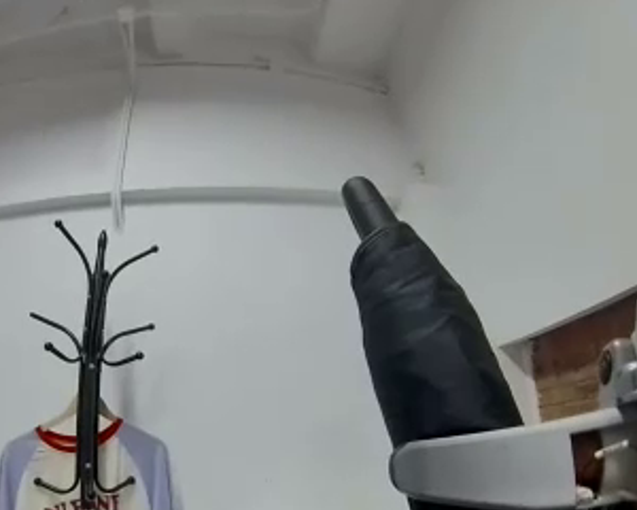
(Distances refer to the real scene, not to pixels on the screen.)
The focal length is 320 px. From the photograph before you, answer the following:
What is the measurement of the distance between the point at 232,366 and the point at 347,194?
0.929 meters

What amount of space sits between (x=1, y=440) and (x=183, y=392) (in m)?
0.719

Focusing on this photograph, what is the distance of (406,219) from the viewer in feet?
5.209

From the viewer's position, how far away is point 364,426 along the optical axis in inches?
41.89

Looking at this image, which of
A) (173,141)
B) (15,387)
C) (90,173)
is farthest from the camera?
(173,141)

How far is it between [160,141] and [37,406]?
1.306 meters

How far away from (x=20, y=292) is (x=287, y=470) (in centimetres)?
126.4

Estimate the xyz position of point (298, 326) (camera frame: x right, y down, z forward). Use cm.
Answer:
(-6.9, 26.2, 119.5)

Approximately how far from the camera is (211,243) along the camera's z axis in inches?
50.46

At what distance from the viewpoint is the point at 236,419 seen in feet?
3.048

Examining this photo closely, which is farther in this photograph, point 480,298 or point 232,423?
point 480,298

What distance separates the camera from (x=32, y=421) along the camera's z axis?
689mm

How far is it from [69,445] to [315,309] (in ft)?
3.186

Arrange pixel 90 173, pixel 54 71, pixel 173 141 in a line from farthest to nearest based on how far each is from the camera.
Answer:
pixel 54 71 > pixel 173 141 > pixel 90 173

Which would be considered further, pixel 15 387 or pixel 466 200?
pixel 466 200

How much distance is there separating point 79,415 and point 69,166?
125.3 cm

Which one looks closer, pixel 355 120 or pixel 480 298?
pixel 480 298

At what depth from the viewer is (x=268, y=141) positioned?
1.605 m

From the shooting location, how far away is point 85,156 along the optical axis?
1312 millimetres

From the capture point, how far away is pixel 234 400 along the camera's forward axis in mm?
964

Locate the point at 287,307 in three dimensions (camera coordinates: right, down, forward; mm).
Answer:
(-113, 195, 1226)

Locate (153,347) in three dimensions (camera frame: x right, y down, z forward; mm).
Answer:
(-562, 304, 975)

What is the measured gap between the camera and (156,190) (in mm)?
1288
